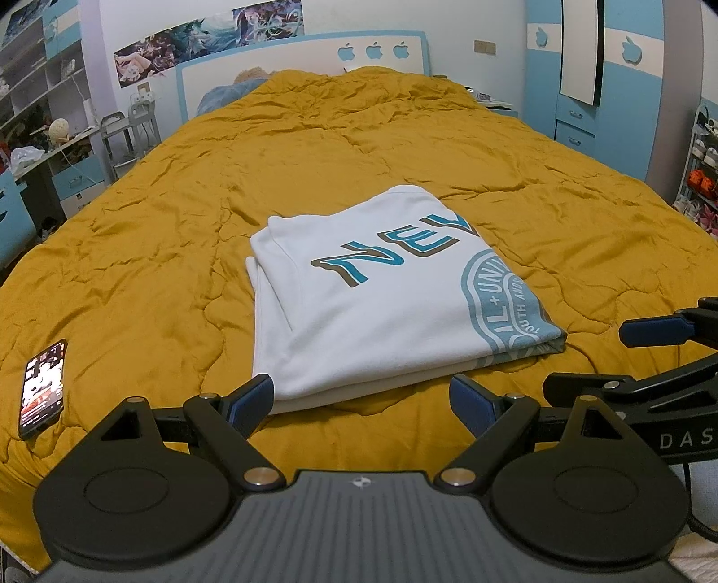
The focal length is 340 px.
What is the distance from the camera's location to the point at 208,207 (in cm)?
54.4

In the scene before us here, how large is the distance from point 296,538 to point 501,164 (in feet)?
2.373

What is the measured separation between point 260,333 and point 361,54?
6.689 ft

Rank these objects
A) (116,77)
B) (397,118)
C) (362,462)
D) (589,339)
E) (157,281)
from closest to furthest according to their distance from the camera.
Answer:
(362,462) → (589,339) → (157,281) → (397,118) → (116,77)

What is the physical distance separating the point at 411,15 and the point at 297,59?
0.783 m

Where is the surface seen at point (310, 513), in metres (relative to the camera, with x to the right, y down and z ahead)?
(-0.009, 0.037, 0.051)

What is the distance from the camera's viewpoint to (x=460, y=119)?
103.0 cm

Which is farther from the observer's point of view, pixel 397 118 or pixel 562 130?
pixel 562 130

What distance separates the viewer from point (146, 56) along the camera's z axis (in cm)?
135.0

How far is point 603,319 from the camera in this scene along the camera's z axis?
0.259 m

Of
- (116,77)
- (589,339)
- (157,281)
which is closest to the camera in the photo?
(589,339)

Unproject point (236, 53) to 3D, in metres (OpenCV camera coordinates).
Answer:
(-0.741, -1.486, 1.495)

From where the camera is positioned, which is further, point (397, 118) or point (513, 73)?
point (513, 73)

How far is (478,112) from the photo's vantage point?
3.888 ft

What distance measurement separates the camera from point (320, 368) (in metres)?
0.210

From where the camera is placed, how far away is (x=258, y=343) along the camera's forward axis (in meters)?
0.250

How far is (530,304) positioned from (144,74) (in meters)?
2.384

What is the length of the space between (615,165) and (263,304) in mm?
1979

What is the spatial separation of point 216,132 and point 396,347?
3.979 ft

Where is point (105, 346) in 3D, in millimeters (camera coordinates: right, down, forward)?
(-250, 43, 258)

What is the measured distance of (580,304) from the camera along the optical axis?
27.9cm

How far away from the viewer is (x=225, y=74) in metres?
1.546

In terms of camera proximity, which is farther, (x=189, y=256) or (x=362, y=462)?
(x=189, y=256)
